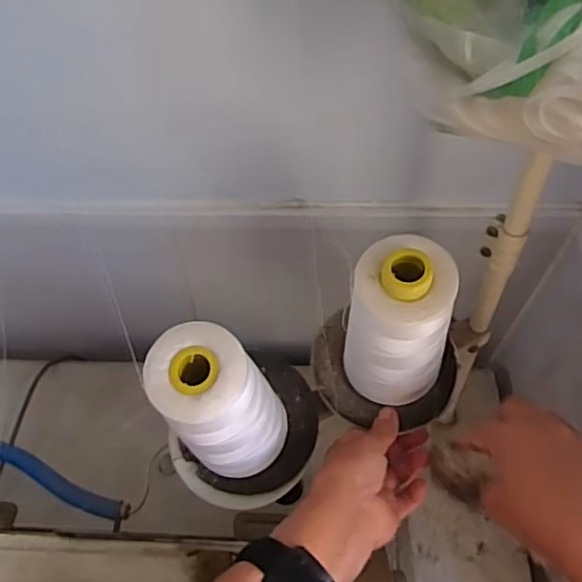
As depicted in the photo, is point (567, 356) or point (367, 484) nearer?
point (367, 484)

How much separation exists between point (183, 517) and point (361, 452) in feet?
1.140

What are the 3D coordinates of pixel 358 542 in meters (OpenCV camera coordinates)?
(0.042, 0.165, 0.398)

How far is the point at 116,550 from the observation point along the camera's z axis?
1.551ft

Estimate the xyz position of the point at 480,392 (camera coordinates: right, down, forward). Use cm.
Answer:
(22.6, 12.4, 75.5)

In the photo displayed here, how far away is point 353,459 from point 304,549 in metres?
0.076

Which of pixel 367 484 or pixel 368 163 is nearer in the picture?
pixel 367 484

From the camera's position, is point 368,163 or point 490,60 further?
point 368,163

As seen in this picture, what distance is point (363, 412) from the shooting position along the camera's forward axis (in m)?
0.500

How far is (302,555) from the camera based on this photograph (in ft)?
1.210

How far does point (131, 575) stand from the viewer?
458mm

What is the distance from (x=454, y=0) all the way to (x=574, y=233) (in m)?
0.410

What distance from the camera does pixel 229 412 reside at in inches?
13.88

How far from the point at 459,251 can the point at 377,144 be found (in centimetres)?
13.0

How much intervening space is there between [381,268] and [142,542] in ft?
1.014

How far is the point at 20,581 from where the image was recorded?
17.85 inches

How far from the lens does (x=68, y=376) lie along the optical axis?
2.489 ft

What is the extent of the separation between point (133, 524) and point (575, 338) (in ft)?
1.671

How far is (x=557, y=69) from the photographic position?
0.236m

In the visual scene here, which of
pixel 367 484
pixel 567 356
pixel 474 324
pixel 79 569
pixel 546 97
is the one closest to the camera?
pixel 546 97

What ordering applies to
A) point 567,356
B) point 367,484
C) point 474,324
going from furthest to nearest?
point 567,356, point 474,324, point 367,484

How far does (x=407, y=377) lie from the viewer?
460 millimetres

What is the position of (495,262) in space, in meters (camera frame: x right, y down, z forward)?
(0.150, -0.020, 0.467)
